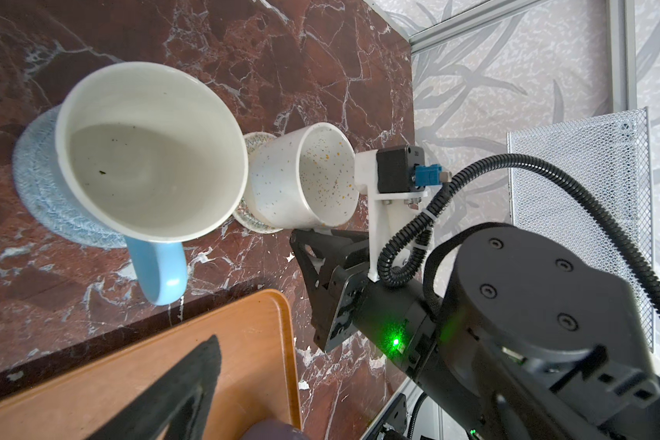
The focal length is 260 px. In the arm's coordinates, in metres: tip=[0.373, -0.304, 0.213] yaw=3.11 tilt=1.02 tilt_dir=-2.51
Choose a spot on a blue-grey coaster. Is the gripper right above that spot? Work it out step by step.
Blue-grey coaster: pixel (42, 199)
Where the gripper would land: (151, 286)
Error right in the image ≈ -0.063 m
Error up in the image ≈ 0.061 m
Image right, in the arm's axes = (cos(yaw), sin(yaw)) = (cos(3.11), sin(3.11)) = (-1.000, 0.032)
Image up, in the arm's axes = (-sin(yaw), cos(yaw)) = (-0.032, -1.000)
Move = error right × image right + error up × image up = -0.063 × (-1.000, 0.032) + 0.061 × (-0.032, -1.000) = (0.061, -0.063) m
Target = tip + move = (0.373, -0.304) + (0.061, -0.063) = (0.434, -0.367) m
Distance to move = √(0.061² + (-0.063)²) = 0.088 m
Lined up (within 0.02 m)? 0.088 ≥ 0.02, so no
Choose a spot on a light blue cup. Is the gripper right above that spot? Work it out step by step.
Light blue cup: pixel (147, 151)
Where the gripper would land: (151, 286)
Error right in the image ≈ -0.010 m
Error up in the image ≈ 0.102 m
Image right, in the arm's axes = (cos(yaw), sin(yaw)) = (cos(3.11), sin(3.11)) = (-1.000, 0.032)
Image up, in the arm's axes = (-sin(yaw), cos(yaw)) = (-0.032, -1.000)
Move = error right × image right + error up × image up = -0.010 × (-1.000, 0.032) + 0.102 × (-0.032, -1.000) = (0.007, -0.102) m
Target = tip + move = (0.373, -0.304) + (0.007, -0.102) = (0.380, -0.406) m
Distance to move = √(0.007² + (-0.102)²) = 0.102 m
Lined up (within 0.02 m)? 0.102 ≥ 0.02, so no
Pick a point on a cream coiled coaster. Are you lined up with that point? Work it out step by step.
Cream coiled coaster: pixel (252, 223)
Where the gripper would land: (151, 286)
Error right in the image ≈ 0.086 m
Error up in the image ≈ 0.050 m
Image right, in the arm's axes = (cos(yaw), sin(yaw)) = (cos(3.11), sin(3.11)) = (-1.000, 0.032)
Image up, in the arm's axes = (-sin(yaw), cos(yaw)) = (-0.032, -1.000)
Move = error right × image right + error up × image up = 0.086 × (-1.000, 0.032) + 0.050 × (-0.032, -1.000) = (-0.088, -0.047) m
Target = tip + move = (0.373, -0.304) + (-0.088, -0.047) = (0.285, -0.351) m
Distance to move = √((-0.088)² + (-0.047)²) = 0.100 m
Lined up (within 0.02 m)? 0.100 ≥ 0.02, so no
